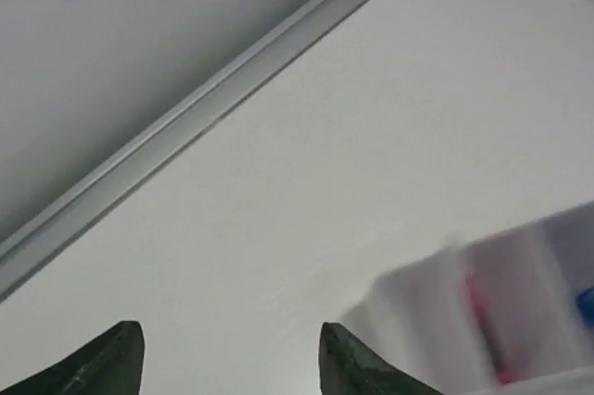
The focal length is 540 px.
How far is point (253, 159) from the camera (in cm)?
47.4
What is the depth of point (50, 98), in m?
0.438
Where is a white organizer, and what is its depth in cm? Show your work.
Pixel: (530, 269)
Edge pixels: (489, 238), (534, 379)
Apparent size = √((534 - 489)² + (379 - 238)²) = 148 px
Real size ≈ 9.4 cm
Depth = focal length · real size / apparent size = 540 · 9.4 / 148 = 34.3 cm
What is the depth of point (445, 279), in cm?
36.4
